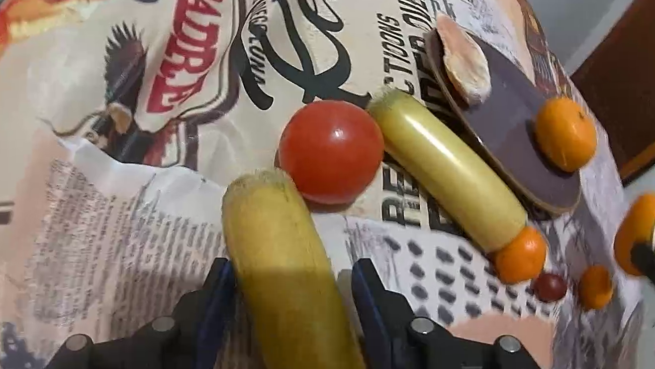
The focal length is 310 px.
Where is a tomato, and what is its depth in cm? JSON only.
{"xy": [331, 147], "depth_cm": 12.4}
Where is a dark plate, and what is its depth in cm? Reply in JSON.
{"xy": [499, 122], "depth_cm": 20.8}
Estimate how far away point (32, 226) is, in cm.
11.3
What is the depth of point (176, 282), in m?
0.11
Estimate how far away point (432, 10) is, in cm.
29.1
